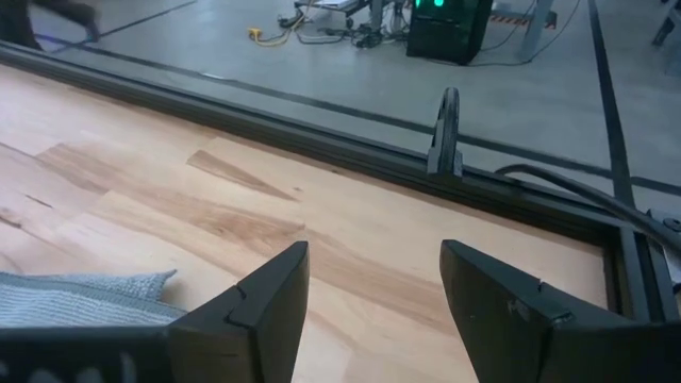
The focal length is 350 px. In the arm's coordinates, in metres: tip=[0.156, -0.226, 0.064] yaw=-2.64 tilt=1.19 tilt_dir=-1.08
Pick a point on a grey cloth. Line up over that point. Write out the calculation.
Grey cloth: at (44, 301)
Where the gripper would land: (358, 359)
Error right in the image ≈ -0.155 m
Error up in the image ≈ 0.020 m
Image right, in the arm's axes = (cos(yaw), sin(yaw)) = (cos(-2.64), sin(-2.64)) = (-0.877, -0.481)
Image up, in the arm's axes = (-sin(yaw), cos(yaw)) = (0.481, -0.877)
Move = error right × image right + error up × image up = -0.155 × (-0.877, -0.481) + 0.020 × (0.481, -0.877) = (0.146, 0.057) m
Goal = tip + move = (0.156, -0.226) + (0.146, 0.057) = (0.302, -0.169) m
Length of the move = √(0.146² + 0.057²) = 0.157 m
Lined up before moving (within 0.02 m)? 0.157 ≥ 0.02, so no
